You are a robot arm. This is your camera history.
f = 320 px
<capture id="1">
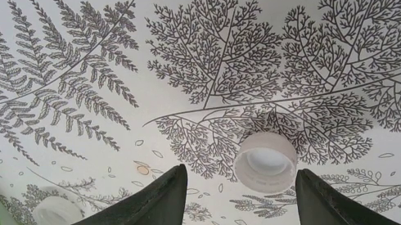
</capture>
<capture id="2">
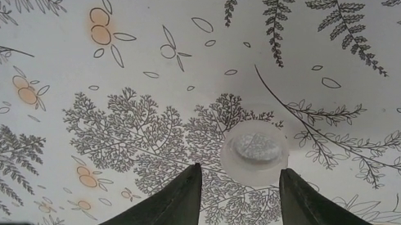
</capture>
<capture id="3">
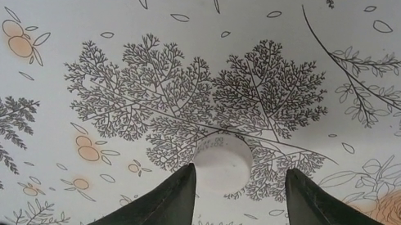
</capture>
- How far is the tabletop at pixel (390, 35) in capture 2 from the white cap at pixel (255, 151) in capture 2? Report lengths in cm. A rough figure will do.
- Just about 8 cm.
